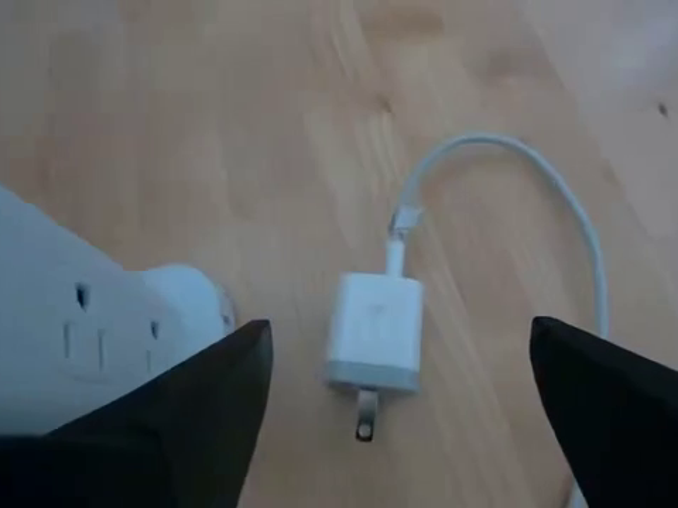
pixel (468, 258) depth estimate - 7.8 in
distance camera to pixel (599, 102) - 8.7 in
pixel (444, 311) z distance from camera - 7.4 in
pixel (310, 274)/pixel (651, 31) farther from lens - pixel (651, 31)
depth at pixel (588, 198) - 8.0 in
